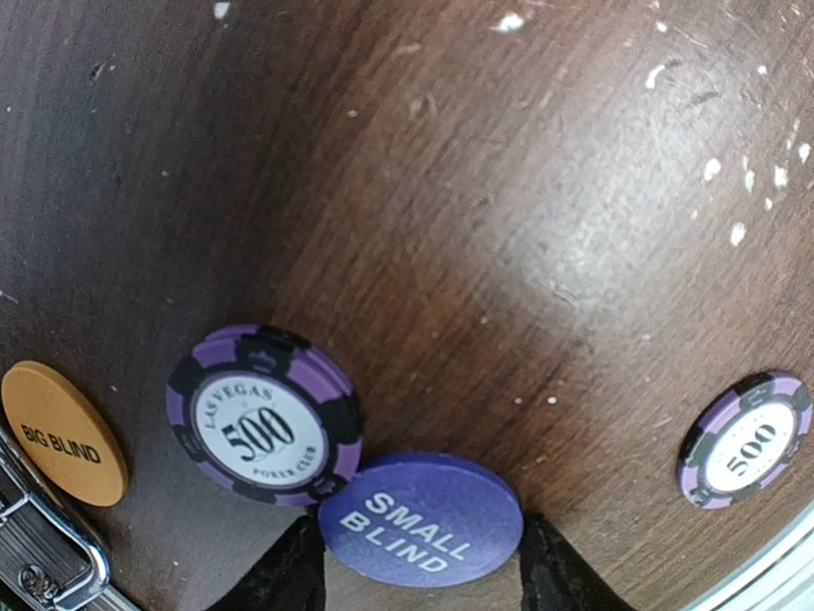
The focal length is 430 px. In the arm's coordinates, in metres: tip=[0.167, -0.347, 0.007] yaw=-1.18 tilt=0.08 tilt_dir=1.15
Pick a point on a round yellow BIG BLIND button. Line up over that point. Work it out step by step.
Round yellow BIG BLIND button: pixel (57, 427)
Spot straight below the gripper: (422, 540)
Gap right in the image ≈ -0.099 m
Gap up in the image ≈ 0.025 m
Image right, in the arm's axes = (cos(yaw), sin(yaw)) = (cos(-1.18), sin(-1.18)) = (0.381, -0.925)
Image up, in the arm's axes = (-sin(yaw), cos(yaw)) = (0.925, 0.381)
Move = gap right * image right + gap up * image up = -0.099 * (0.381, -0.925) + 0.025 * (0.925, 0.381) = (-0.015, 0.101) m
Goal = tip + move = (0.167, -0.347) + (-0.015, 0.101) = (0.152, -0.246) m
Distance to move = sqrt((-0.015)^2 + 0.101^2) = 0.102 m
Lined up before the move (within 0.02 m)? 0.102 >= 0.02, so no
